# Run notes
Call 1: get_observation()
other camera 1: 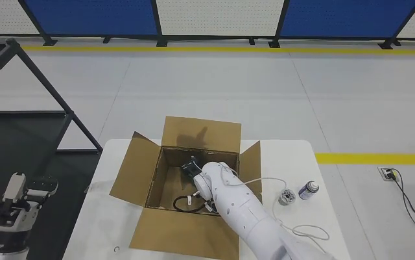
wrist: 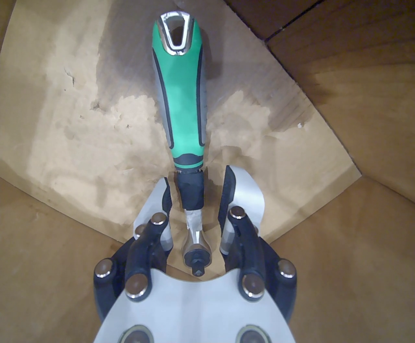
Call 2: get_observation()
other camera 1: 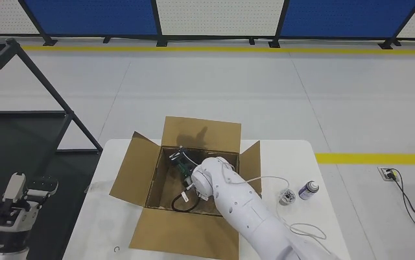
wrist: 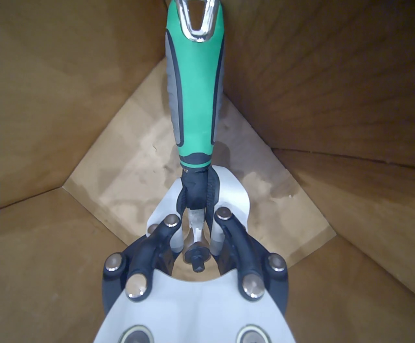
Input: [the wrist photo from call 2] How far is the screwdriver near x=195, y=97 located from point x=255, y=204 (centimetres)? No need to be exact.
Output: 15 centimeters
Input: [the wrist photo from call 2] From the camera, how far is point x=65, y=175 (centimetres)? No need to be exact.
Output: 18 centimeters
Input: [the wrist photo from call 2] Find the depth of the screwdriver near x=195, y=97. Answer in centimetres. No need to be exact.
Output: 7 centimeters
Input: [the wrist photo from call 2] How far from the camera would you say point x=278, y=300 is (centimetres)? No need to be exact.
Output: 6 centimeters
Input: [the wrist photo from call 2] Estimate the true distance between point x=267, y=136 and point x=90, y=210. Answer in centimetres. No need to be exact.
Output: 23 centimeters
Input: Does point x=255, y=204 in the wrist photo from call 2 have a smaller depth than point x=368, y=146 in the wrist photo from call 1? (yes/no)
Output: No
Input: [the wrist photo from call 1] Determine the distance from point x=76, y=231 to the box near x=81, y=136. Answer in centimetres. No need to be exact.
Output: 10 centimeters
